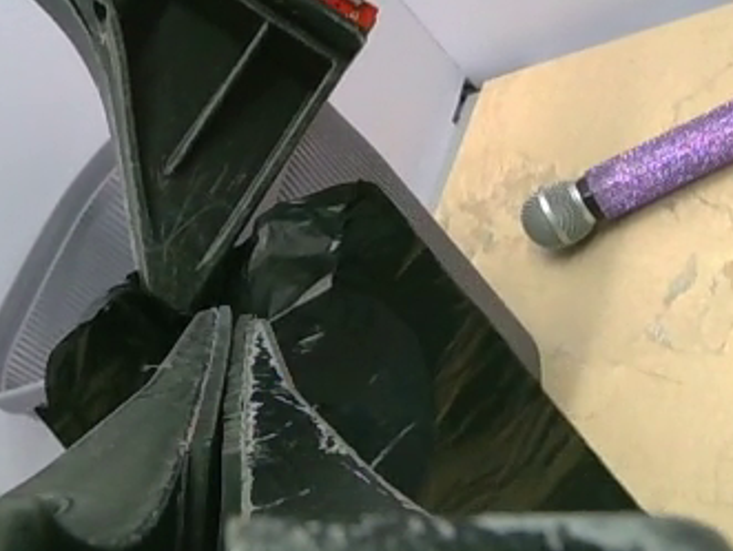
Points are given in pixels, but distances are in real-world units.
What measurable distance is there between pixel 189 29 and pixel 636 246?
0.489m

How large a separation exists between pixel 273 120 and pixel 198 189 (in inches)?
1.13

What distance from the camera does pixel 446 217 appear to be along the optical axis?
0.824m

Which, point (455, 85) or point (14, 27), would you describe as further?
point (455, 85)

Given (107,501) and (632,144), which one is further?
(632,144)

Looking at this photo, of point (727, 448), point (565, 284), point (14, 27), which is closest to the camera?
point (727, 448)

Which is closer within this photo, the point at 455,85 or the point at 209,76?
the point at 209,76

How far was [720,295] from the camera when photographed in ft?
1.907

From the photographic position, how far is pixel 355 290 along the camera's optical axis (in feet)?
0.697

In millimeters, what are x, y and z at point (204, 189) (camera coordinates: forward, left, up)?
(222, 42, 23)

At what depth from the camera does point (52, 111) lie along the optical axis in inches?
24.33

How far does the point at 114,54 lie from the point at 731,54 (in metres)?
0.617

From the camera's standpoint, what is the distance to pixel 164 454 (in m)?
0.089

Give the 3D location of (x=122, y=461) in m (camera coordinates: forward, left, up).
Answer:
(0.086, 0.024, -0.019)

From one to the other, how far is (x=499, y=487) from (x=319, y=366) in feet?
0.275

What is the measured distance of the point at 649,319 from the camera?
60.5 cm

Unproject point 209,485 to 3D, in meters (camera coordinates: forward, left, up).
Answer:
(0.083, 0.015, -0.020)

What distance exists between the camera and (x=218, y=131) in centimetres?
22.6

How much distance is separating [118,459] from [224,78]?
16.0cm

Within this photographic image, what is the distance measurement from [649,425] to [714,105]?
273 mm

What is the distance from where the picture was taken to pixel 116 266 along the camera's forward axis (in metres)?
0.631

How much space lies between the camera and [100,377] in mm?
192

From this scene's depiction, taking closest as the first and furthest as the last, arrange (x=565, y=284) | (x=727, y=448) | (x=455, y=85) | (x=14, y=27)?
(x=727, y=448) < (x=14, y=27) < (x=565, y=284) < (x=455, y=85)
